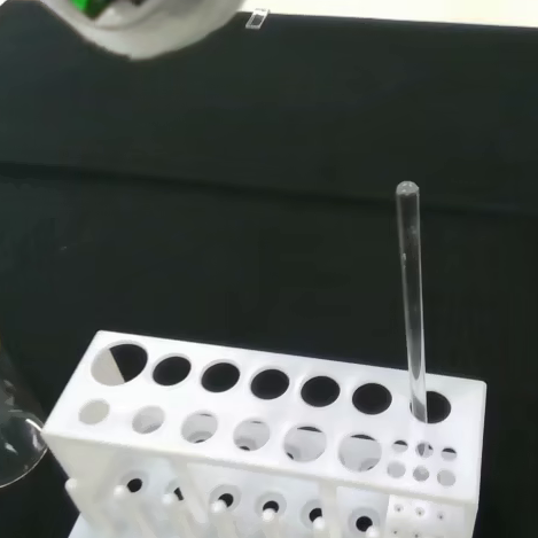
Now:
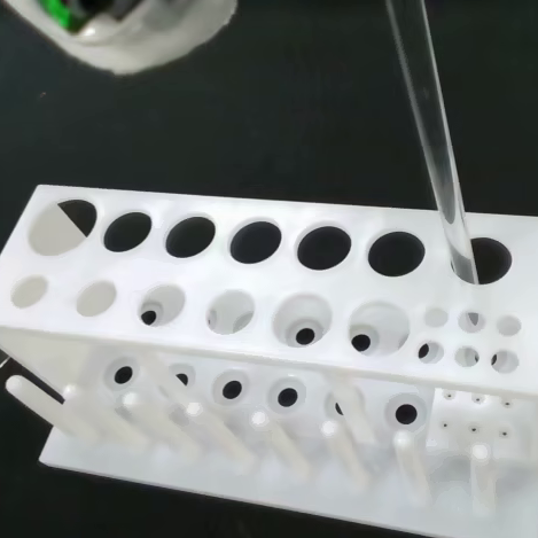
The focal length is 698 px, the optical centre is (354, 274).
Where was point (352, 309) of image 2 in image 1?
[341, 436]
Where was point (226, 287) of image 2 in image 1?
[249, 415]
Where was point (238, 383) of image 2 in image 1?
[230, 496]
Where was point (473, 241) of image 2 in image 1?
[427, 393]
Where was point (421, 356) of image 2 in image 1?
[389, 472]
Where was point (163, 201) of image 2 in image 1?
[198, 349]
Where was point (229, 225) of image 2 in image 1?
[250, 370]
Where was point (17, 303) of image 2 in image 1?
[84, 420]
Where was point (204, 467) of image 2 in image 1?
out of view
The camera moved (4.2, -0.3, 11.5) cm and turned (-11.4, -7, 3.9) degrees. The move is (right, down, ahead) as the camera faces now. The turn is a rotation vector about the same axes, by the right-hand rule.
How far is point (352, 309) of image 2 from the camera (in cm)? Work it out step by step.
Same point in image 1: (341, 436)
Lens distortion: small
With the camera's turn undone = (341, 436) rotated by (11.4, 7, -3.9) degrees = (432, 292)
Shift in x = 432 - 352 = 80 px
Pixels from centre = 432 - 354 = 78 px
Depth = (focal length * move right - pixels from centre * move ahead) / shift = (698 * 4.2 - 78 * 11.5) / 80 = (2931.6 - 897) / 80 = 2034.6 / 80 = 25.4 cm
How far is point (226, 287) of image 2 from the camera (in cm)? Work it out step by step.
Same point in image 1: (249, 415)
Lens distortion: small
With the camera's turn undone = (249, 415) rotated by (11.4, 7, -3.9) degrees = (341, 277)
Shift in x = 341 - 226 = 115 px
Pixels from centre = 341 - 354 = -13 px
Depth = (focal length * move right - pixels from centre * move ahead) / shift = (698 * 4.2 - (-13) * 11.5) / 115 = (2931.6 - (-149.5)) / 115 = 3081.1 / 115 = 26.8 cm
